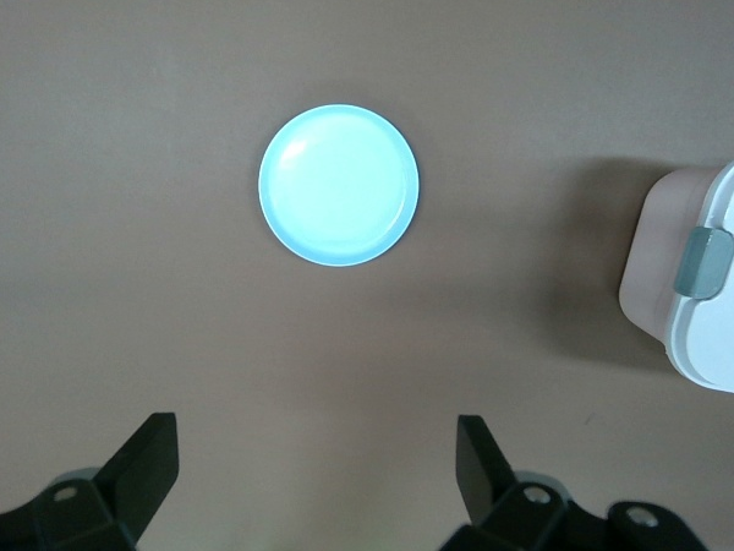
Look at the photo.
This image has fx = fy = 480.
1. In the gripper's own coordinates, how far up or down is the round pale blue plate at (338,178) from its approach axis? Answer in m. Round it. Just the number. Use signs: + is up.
0.13
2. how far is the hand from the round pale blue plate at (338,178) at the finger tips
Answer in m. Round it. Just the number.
0.43
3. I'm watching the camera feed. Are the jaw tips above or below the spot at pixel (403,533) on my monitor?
above
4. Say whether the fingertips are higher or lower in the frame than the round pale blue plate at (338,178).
lower
